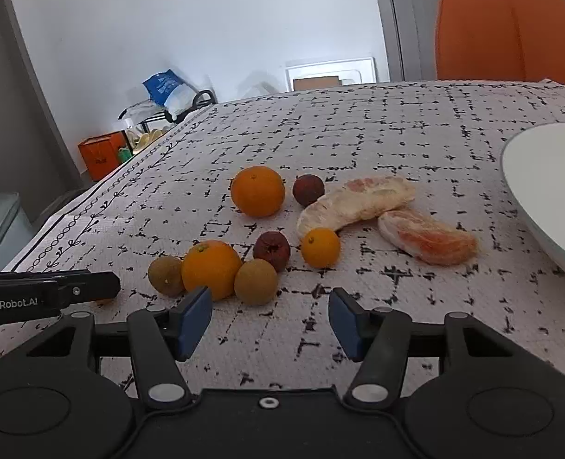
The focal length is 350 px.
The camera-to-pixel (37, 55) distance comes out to 190 centimetres.
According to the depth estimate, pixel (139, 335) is 8 centimetres from the camera.
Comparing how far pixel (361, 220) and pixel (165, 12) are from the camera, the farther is pixel (165, 12).
